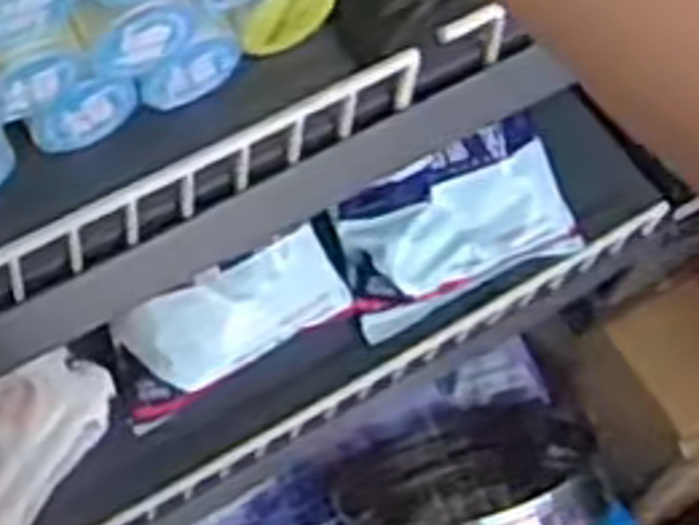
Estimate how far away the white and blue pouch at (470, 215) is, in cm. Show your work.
Edges: (346, 277), (556, 176)
True span ≈ 15.8 cm
Span in the image = √((556 - 346)² + (277 - 176)²) = 233 px
Focal length ≈ 1510 px
Distance from the camera = focal length · true span / span in the image = 1510 · 15.8 / 233 = 102.4 cm
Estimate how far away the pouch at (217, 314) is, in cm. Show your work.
Edges: (130, 410), (350, 288)
True span ≈ 16.4 cm
Span in the image = √((350 - 130)² + (410 - 288)²) = 252 px
Distance from the camera = focal length · true span / span in the image = 1510 · 16.4 / 252 = 98.3 cm
